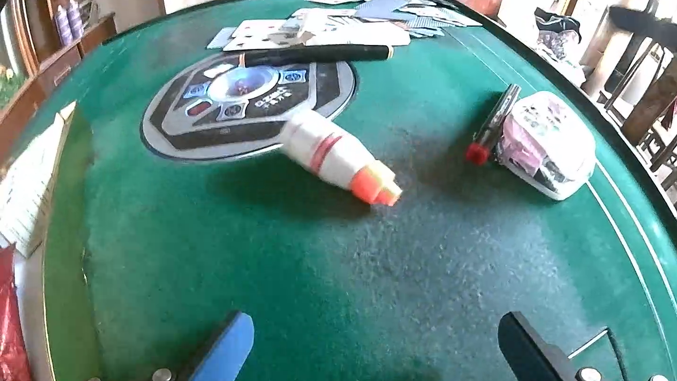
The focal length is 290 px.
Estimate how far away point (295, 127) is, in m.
0.151
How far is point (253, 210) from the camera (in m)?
0.144
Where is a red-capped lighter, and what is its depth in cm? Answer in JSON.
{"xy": [492, 124], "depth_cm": 18.8}
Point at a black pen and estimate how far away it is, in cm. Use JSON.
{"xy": [317, 53], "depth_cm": 22.9}
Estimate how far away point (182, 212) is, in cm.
13.7
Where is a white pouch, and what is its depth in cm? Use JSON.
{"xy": [543, 143], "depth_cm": 16.0}
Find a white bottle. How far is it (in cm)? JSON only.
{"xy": [338, 155], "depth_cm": 14.4}
